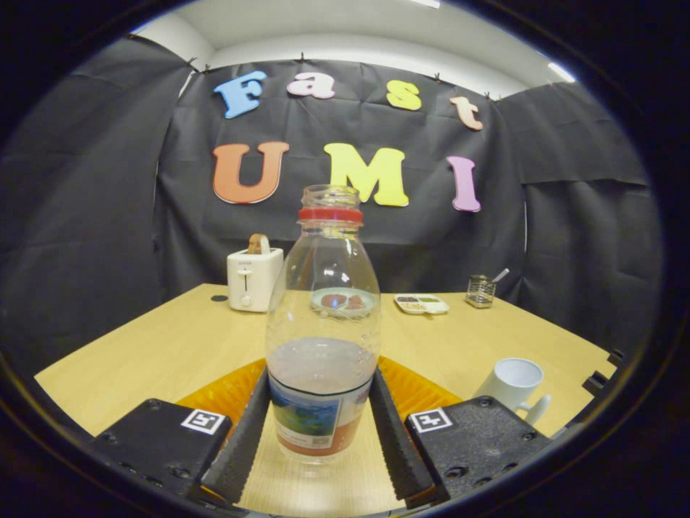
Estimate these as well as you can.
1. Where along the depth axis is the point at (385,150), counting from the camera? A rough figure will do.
About 85 centimeters
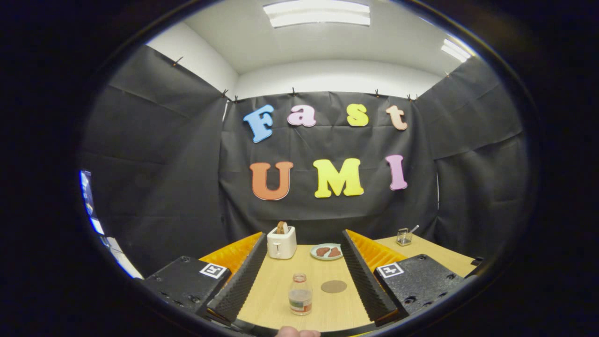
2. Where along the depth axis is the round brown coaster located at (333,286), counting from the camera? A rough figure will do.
About 42 centimeters
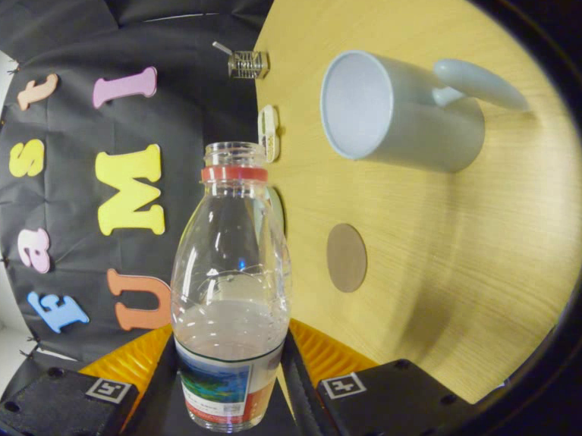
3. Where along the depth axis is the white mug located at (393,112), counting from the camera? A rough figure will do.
About 12 centimeters
